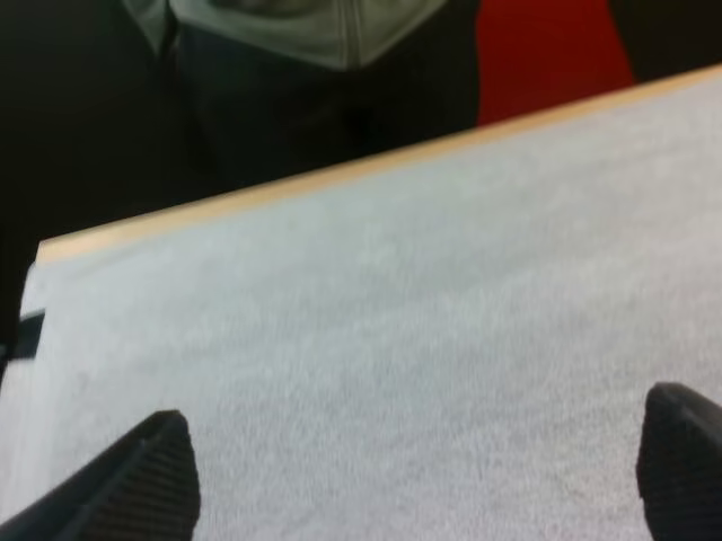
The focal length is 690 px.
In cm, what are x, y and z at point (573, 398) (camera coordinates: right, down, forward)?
(11.7, 6.8, 40.8)

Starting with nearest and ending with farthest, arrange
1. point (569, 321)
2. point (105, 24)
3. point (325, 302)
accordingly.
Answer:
point (569, 321), point (325, 302), point (105, 24)

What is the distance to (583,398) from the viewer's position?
1.333 feet

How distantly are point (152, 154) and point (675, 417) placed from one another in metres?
0.933

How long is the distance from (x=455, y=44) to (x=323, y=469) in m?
0.571

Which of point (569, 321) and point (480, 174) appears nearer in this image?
point (569, 321)

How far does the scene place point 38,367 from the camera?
21.68 inches

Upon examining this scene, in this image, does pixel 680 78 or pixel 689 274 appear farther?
pixel 680 78

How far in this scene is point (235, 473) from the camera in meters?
0.427

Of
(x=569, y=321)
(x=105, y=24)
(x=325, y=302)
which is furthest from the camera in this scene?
(x=105, y=24)

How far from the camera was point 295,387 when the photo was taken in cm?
46.8

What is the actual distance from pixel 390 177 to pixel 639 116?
8.71 inches

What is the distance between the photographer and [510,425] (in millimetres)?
404

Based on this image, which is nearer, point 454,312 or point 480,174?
point 454,312

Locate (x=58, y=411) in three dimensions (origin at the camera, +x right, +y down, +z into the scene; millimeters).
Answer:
(-232, 95, 507)

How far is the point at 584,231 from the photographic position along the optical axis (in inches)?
19.98

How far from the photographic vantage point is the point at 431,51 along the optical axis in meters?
0.792

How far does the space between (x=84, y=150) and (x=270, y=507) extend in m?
0.712

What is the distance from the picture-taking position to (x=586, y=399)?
405mm

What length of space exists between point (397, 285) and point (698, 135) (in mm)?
275

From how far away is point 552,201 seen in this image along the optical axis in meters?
0.544

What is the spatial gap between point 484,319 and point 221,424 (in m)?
0.191

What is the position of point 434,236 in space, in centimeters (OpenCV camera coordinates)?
(4.8, -3.8, 55.1)
